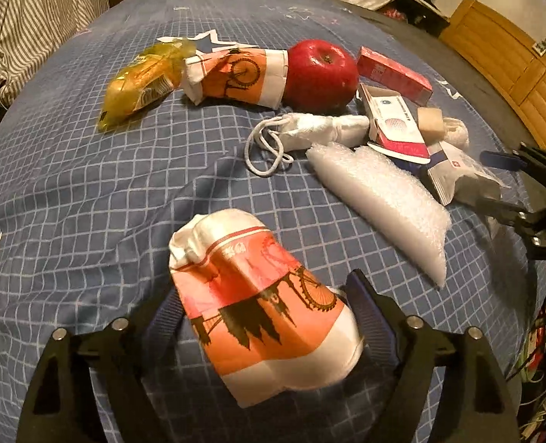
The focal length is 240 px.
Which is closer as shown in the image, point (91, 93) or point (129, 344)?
point (129, 344)

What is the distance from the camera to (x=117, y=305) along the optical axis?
96mm

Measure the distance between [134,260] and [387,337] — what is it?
12.2 centimetres

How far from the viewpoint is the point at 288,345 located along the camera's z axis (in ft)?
0.262

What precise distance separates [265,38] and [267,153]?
0.886ft

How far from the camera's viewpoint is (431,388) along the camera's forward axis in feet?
0.336

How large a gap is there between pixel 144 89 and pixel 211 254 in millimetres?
151

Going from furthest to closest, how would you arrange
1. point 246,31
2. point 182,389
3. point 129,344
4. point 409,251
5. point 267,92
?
point 246,31 > point 267,92 > point 409,251 > point 182,389 > point 129,344

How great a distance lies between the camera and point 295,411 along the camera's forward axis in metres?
0.089

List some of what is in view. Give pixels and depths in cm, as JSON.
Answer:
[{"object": "yellow wrapper", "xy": [139, 85], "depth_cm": 14.2}, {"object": "blue checked cloth", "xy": [74, 200], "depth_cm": 11.7}, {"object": "white drawstring pouch", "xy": [304, 130], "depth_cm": 15.1}, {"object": "red apple", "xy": [320, 73], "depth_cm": 16.9}, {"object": "crushed orange-and-white paper cup", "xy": [266, 307], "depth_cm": 8.4}]

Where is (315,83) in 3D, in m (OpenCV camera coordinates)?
(0.036, -0.117, 0.174)

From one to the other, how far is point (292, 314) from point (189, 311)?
4.4cm

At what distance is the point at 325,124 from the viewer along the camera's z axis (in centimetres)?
15.4

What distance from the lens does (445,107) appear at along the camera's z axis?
0.326 m

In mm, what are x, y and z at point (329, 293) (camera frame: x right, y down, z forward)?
(24, 31, 97)

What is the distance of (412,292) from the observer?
0.434ft

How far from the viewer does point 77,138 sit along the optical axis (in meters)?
0.144
